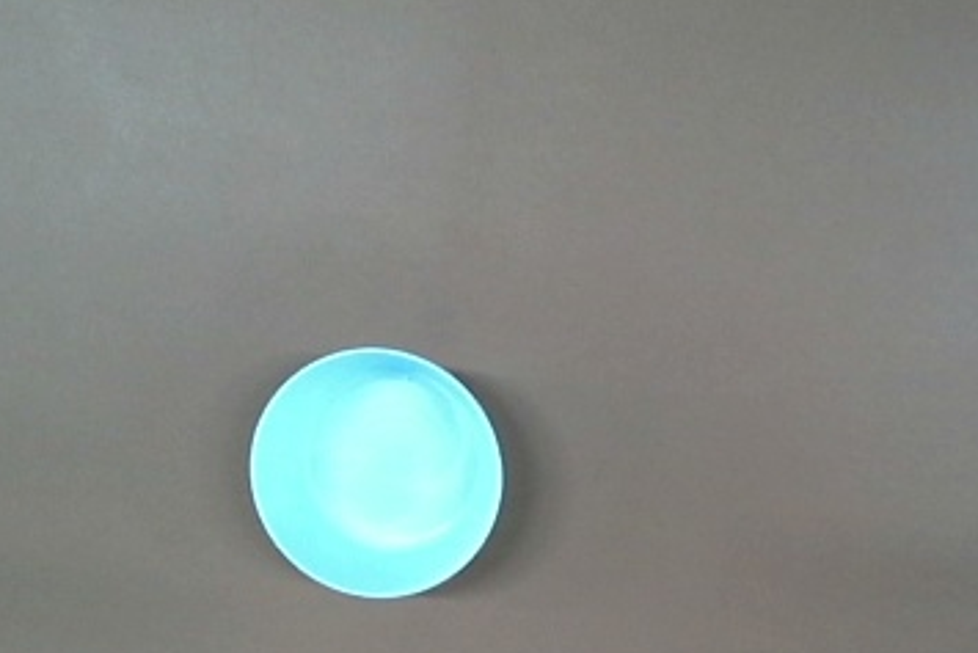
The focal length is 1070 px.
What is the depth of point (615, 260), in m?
0.52
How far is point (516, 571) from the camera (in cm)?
55.2
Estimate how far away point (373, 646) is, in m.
0.56
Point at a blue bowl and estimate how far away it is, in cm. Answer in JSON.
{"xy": [376, 455], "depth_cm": 53.9}
